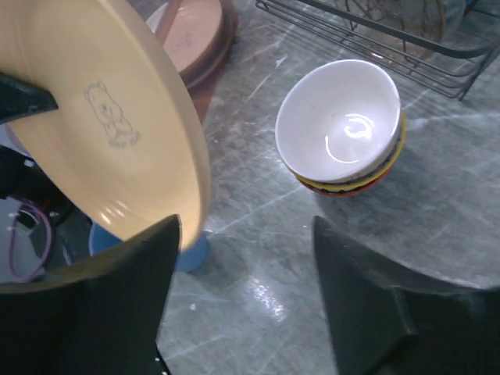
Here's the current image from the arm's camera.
Query: To put the cream bowl at column 340, row 117 at the image centre by turning the camera, should the camera turn left or right?
Result: right
Query: Suppose a fan blew on the cream bowl at column 340, row 117 from the side that faces the centre of the picture. Which way would it get pushed, left or right?
Result: right
Query: If you stood where the camera is, facing the same way, which way, left or right, would you turn your head to look straight at the red-patterned bowl at column 336, row 193?
Result: right
Query: Which side should I shove the red-patterned bowl at column 336, row 193 from, right or left, so it slides out of the frame across the closer side edge?
Result: left
